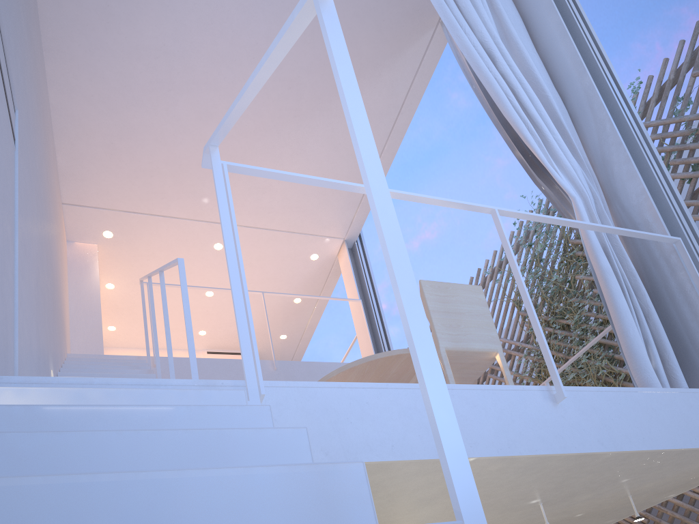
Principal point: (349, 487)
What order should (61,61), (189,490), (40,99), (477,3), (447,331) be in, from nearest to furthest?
(189,490) < (447,331) < (477,3) < (40,99) < (61,61)

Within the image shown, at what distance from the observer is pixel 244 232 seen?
11.9 ft

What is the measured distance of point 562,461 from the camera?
122 cm

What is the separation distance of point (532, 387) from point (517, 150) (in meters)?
1.57

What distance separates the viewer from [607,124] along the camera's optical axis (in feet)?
6.05

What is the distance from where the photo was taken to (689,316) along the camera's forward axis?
1.62 m

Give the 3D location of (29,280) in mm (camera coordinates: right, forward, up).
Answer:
(-862, 1510, 559)

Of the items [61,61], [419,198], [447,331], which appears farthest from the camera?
[61,61]

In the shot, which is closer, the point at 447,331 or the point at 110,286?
the point at 447,331

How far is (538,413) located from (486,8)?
6.23ft

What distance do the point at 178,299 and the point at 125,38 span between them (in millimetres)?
1726

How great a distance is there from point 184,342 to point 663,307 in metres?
3.73

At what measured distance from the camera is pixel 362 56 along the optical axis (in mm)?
2771

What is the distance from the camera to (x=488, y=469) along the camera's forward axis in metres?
1.17

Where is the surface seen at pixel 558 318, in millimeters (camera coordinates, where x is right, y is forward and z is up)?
(1576, 4244, 1276)

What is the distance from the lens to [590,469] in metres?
1.32

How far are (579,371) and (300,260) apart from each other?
2.15m

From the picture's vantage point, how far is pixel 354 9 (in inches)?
101

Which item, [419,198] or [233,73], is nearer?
[419,198]

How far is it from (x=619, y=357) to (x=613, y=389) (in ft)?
9.33

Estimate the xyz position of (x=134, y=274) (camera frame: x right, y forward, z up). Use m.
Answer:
(-1.45, 3.79, 1.44)

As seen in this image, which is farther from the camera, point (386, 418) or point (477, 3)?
point (477, 3)

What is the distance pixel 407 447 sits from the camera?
1038 mm
